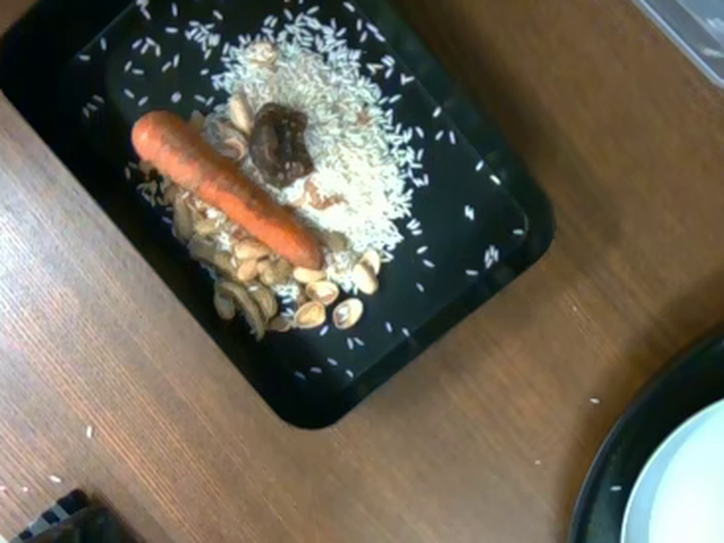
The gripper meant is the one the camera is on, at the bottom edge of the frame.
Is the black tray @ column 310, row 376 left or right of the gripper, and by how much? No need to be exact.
0.08m to the left
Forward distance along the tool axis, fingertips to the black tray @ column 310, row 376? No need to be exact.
about 0.26m
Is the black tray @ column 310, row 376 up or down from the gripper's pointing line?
down
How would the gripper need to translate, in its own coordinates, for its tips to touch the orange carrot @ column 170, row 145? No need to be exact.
0.14m to the left; 0.00m up; 0.27m forward
